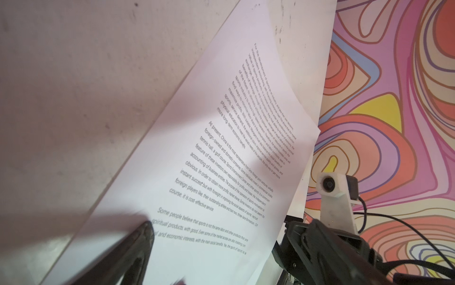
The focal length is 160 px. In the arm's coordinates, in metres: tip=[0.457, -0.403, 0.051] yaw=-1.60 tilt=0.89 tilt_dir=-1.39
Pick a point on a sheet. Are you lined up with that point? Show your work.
Sheet: pixel (209, 176)
Where the gripper would land, going straight down: (187, 204)
Offset right in the image ≈ 0.022 m
Offset up in the image ≈ 0.013 m
Image right, in the arm's axes = (cos(yaw), sin(yaw)) = (cos(-1.60), sin(-1.60)) = (-0.029, -1.000)
Image up, in the arm's axes = (-sin(yaw), cos(yaw)) = (1.000, -0.029)
Move = offset right × image right + offset up × image up = 0.022 × (-0.029, -1.000) + 0.013 × (1.000, -0.029) = (0.012, -0.022) m
Target = tip + move = (0.457, -0.403) + (0.012, -0.022) = (0.469, -0.425) m
Distance to move = √(0.012² + (-0.022)²) = 0.025 m
Lined up (within 0.02 m)? 0.025 ≥ 0.02, so no
